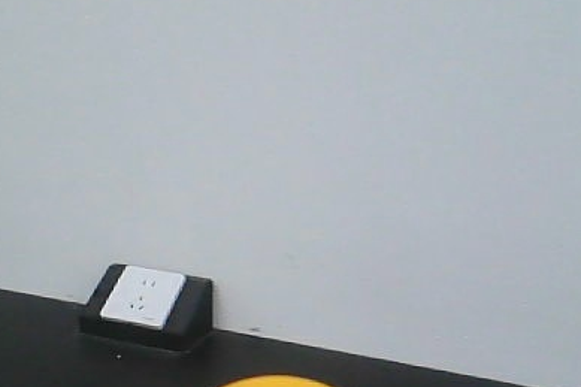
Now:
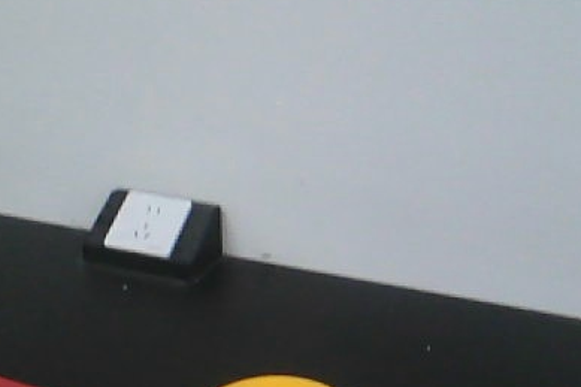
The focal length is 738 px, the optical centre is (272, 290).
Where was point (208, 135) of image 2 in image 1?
[202, 214]
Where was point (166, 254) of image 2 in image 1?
[159, 325]
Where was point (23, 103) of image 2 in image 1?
[29, 184]
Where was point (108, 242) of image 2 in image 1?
[104, 314]
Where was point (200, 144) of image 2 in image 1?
[195, 223]
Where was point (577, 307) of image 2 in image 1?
[550, 379]
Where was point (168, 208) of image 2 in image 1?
[162, 281]
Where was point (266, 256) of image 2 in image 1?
[255, 329]
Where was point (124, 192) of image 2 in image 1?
[121, 266]
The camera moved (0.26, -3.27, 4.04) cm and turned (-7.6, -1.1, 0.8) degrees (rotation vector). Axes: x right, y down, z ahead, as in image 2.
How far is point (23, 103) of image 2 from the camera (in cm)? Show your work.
Match in image 1: (29, 184)
Lens distortion: small
Corrected for the turn = (29, 184) rotated by (7.6, 1.1, -0.8) degrees = (36, 86)
Parallax in y = 86 - 103 = -17 px
Pixels from centre = 86 - 290 = -204 px
Depth = (focal length * move down - pixels from centre * move ahead) / parallax = (738 * (-3.27) - (-204) * 4.04) / (-17) = (-2413.26 - (-824.16)) / (-17) = -1589.1 / (-17) = 93.5 cm
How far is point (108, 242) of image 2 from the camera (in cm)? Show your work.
Match in image 1: (104, 314)
Lens distortion: small
Corrected for the turn = (104, 314) rotated by (7.6, 1.1, -0.8) degrees = (118, 218)
Parallax in y = 218 - 242 = -24 px
Pixels from centre = 218 - 290 = -72 px
Depth = (focal length * move down - pixels from centre * move ahead) / parallax = (738 * (-3.27) - (-72) * 4.04) / (-24) = (-2413.26 - (-290.88)) / (-24) = -2122.38 / (-24) = 88.4 cm
